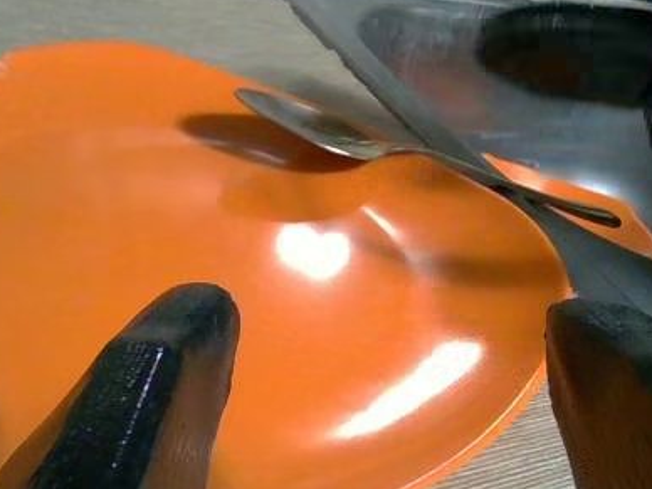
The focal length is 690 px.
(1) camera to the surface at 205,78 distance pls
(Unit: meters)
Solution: roughly 0.295 meters
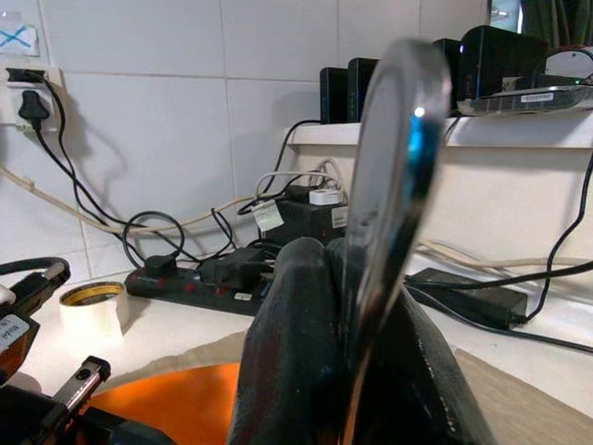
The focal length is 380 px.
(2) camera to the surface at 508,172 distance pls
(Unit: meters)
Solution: roughly 0.453 meters
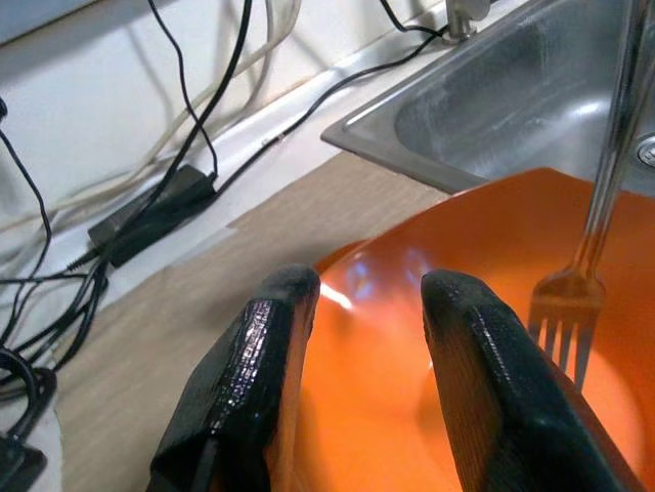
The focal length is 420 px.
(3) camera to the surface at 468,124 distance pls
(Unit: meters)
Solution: roughly 0.571 meters
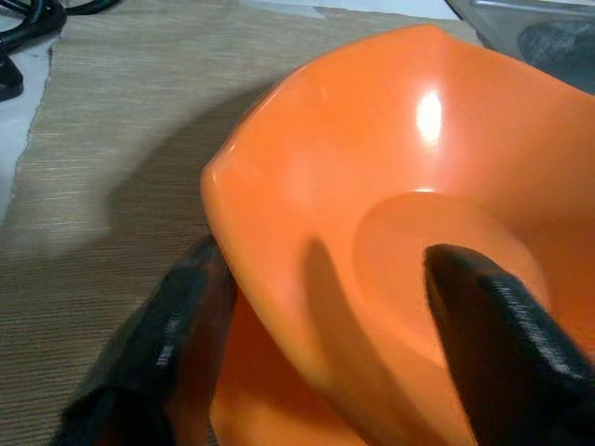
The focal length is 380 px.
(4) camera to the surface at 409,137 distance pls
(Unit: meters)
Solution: roughly 0.184 meters
